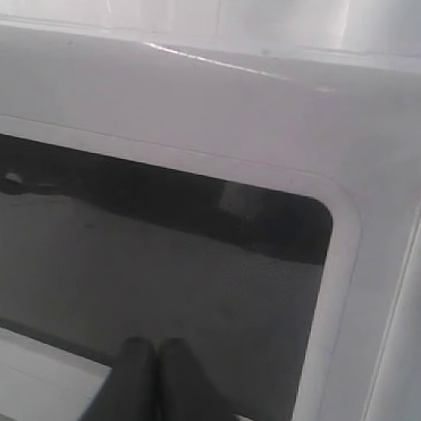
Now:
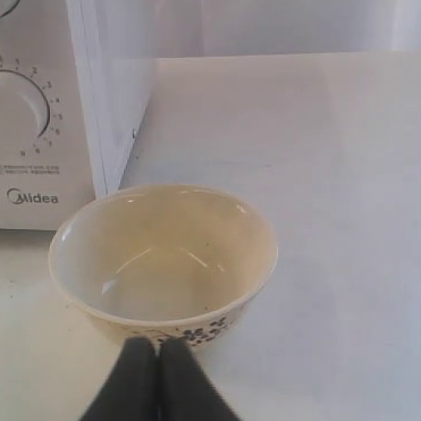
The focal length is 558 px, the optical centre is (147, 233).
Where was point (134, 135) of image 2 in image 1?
out of view
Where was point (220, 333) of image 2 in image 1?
out of view
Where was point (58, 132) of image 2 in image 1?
out of view
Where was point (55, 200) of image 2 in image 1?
out of view
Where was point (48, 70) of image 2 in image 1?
out of view
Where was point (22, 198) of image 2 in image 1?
out of view
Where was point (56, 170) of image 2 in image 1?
out of view
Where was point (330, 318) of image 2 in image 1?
out of view
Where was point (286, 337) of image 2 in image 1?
out of view
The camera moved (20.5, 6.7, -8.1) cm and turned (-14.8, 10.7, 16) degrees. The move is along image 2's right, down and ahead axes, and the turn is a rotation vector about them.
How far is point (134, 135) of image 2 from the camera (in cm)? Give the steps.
Same point in image 1: out of view, so can't triangulate
Depth by eye ~ 50.6 cm
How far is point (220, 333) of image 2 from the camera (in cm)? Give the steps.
Same point in image 1: out of view, so can't triangulate
Depth by eye ~ 28.9 cm
